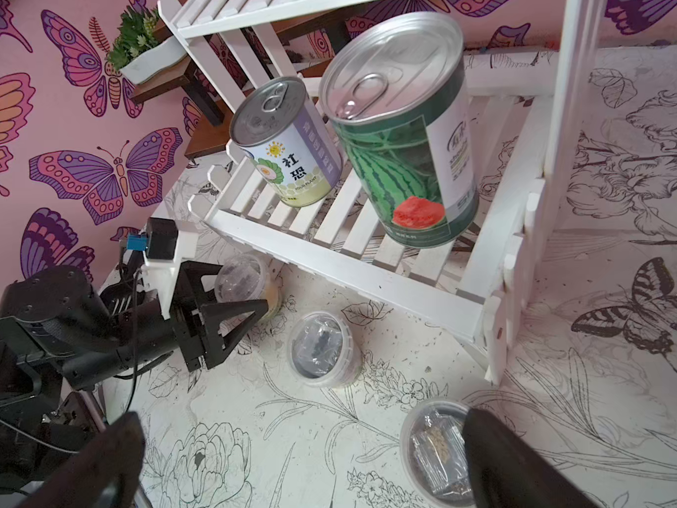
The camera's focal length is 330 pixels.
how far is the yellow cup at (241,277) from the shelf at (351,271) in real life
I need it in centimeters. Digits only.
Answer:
19.2
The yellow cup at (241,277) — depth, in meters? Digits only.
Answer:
0.398
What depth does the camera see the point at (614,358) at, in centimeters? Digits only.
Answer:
29.8
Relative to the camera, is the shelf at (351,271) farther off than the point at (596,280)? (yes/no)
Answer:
No.
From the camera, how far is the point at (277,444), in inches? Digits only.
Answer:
14.4
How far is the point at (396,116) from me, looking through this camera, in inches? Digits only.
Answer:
6.2
